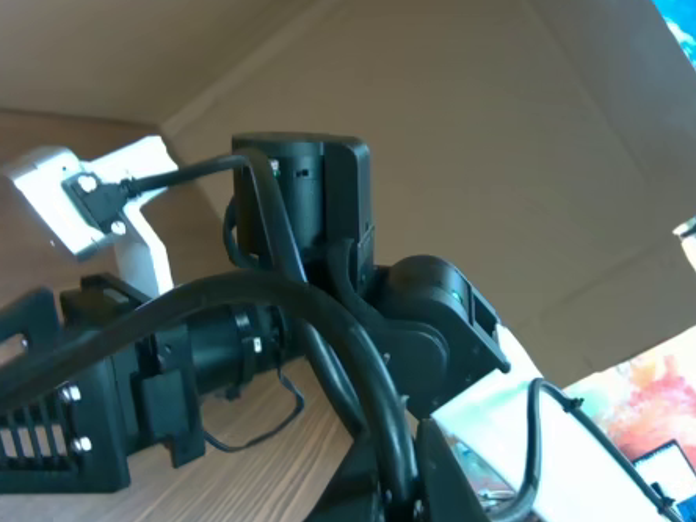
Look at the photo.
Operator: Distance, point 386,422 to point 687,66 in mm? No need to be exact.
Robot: 844 millimeters
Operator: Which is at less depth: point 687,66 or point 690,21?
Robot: Point 687,66
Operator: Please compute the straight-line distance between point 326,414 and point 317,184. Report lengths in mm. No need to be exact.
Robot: 736 millimeters
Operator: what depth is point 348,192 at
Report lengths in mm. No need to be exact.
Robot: 250 millimeters
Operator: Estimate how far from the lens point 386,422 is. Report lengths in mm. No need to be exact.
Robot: 76 millimeters
